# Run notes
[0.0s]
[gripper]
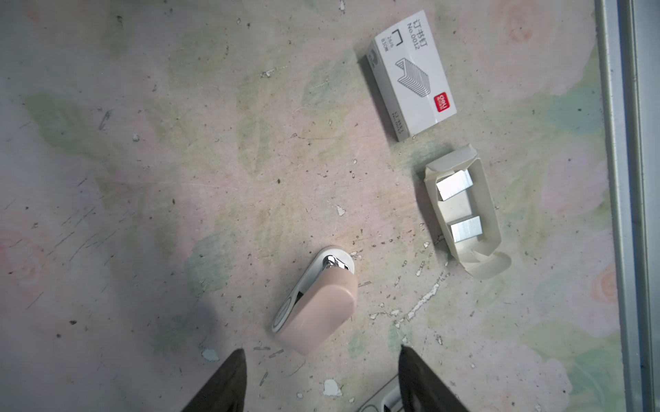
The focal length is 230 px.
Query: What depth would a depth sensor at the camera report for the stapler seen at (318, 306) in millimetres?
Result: 129
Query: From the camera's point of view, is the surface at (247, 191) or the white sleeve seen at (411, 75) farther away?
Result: surface at (247, 191)
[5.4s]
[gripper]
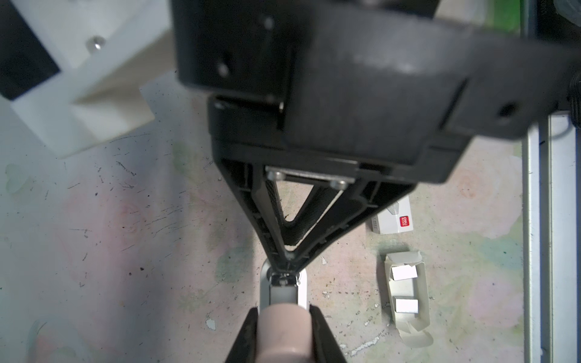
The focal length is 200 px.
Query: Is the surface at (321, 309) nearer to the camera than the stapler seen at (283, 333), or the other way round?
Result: stapler seen at (283, 333)
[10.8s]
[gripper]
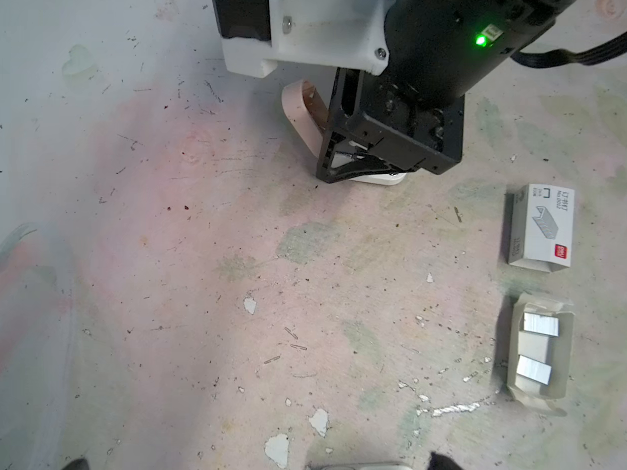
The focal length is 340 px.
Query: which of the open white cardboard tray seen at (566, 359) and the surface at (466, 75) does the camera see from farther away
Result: open white cardboard tray seen at (566, 359)
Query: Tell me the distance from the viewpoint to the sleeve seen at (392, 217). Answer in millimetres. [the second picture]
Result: 183
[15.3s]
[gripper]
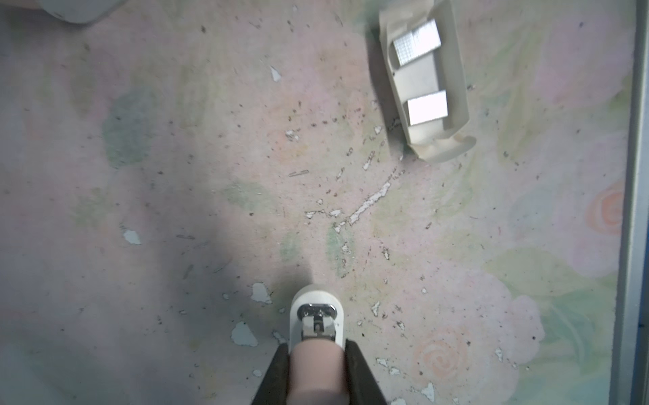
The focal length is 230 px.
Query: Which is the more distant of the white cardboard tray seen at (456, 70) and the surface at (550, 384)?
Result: surface at (550, 384)
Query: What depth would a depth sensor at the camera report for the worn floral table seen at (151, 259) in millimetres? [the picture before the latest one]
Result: 268
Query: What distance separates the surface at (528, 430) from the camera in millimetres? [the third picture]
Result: 245
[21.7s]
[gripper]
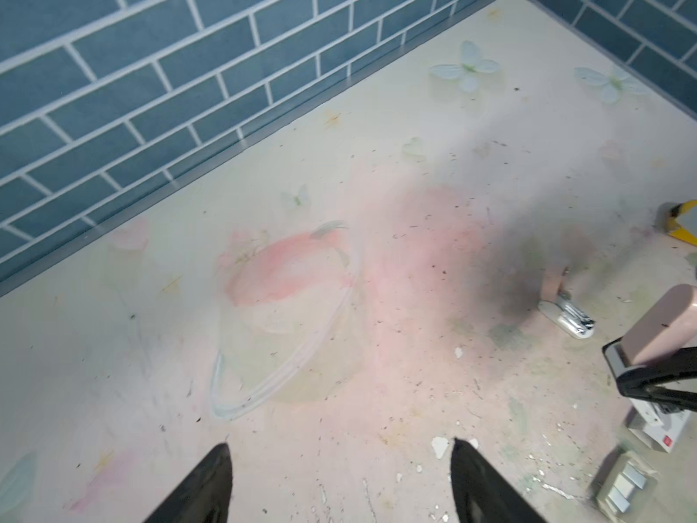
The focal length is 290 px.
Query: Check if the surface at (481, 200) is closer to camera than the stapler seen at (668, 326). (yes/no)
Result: No
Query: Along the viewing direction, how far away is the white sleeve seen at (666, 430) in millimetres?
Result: 310
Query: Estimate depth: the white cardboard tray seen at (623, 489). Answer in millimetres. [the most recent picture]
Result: 301
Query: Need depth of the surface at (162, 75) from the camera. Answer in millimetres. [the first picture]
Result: 142
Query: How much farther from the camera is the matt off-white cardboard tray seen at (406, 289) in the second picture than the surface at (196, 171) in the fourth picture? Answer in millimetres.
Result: 56
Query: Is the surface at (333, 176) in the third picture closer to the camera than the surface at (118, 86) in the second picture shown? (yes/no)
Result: No
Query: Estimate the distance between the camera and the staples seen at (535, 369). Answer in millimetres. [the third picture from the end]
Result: 251
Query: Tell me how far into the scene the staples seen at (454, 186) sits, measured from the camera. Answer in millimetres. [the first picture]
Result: 153
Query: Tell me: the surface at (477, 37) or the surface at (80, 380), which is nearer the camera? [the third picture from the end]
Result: surface at (477, 37)
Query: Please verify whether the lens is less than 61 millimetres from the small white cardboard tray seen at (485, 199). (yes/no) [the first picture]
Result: No
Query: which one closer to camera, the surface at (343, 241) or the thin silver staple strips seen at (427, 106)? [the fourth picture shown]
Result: thin silver staple strips seen at (427, 106)
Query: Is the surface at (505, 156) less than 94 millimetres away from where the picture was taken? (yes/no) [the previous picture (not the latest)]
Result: No
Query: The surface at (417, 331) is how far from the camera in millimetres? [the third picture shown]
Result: 261
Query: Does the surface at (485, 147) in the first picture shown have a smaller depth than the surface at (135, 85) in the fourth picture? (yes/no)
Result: No
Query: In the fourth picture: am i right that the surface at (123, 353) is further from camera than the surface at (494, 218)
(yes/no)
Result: Yes
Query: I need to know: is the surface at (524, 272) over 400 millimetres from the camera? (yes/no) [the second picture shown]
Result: No
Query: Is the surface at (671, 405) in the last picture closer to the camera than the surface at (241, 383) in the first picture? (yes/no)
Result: No
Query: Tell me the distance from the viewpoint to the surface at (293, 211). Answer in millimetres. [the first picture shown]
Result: 158
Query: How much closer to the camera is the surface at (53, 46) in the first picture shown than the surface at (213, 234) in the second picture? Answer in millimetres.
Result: 82
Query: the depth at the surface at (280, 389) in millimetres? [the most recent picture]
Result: 332
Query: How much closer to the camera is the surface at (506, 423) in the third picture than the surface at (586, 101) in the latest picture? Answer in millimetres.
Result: 263
